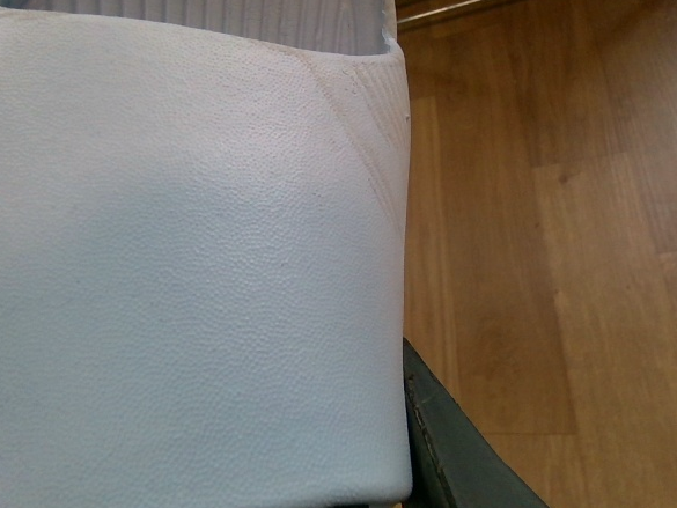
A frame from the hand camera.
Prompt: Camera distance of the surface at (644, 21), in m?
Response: 0.486 meters, roughly.

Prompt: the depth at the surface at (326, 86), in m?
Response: Around 0.072 meters.

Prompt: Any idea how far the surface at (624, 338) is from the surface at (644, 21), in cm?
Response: Just about 34.3 centimeters.

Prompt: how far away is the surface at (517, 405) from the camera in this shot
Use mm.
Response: It's about 429 millimeters away.

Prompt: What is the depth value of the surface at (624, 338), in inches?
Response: The camera is 16.1 inches from the surface at (624, 338).

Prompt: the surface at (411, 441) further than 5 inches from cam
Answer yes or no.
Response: no

